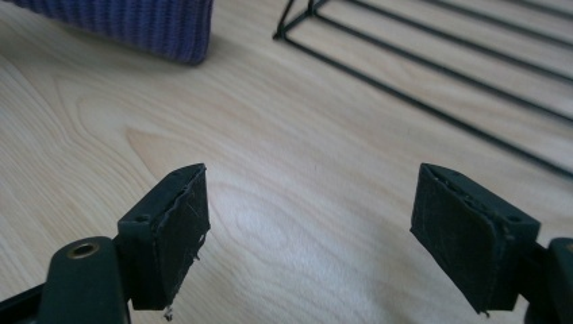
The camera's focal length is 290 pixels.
- depth to the surface at x=197, y=37: 16.7 centimeters
- distance camera to the surface at x=73, y=39: 19.5 centimeters
- deeper object, the surface at x=258, y=251 vs the surface at x=493, y=56: the surface at x=493, y=56
